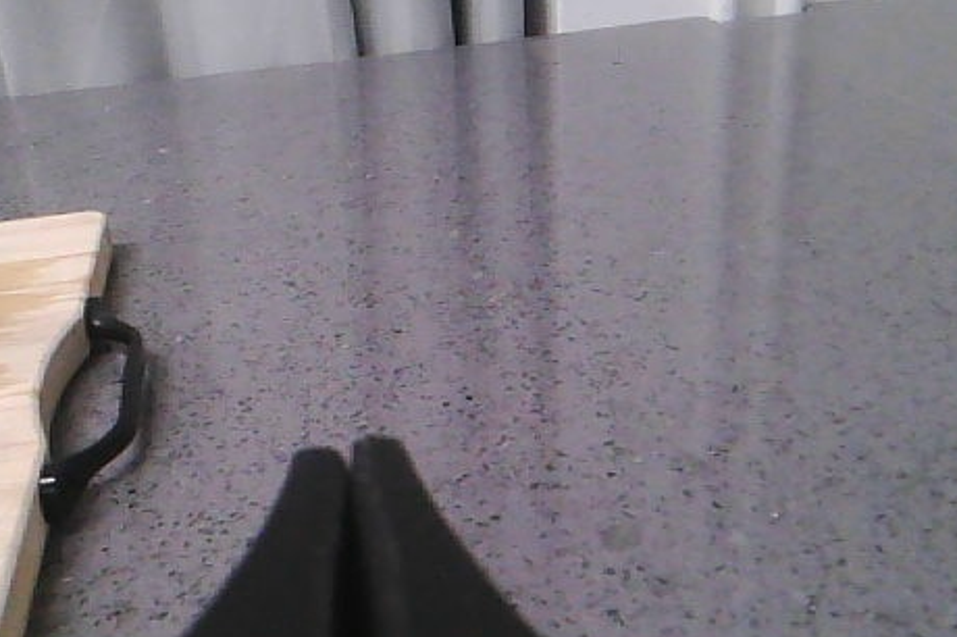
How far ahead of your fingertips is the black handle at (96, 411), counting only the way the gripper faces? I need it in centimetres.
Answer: 18.2
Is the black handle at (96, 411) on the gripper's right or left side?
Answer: left
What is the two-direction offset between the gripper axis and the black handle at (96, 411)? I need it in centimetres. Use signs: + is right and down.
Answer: (-7.9, 9.1)
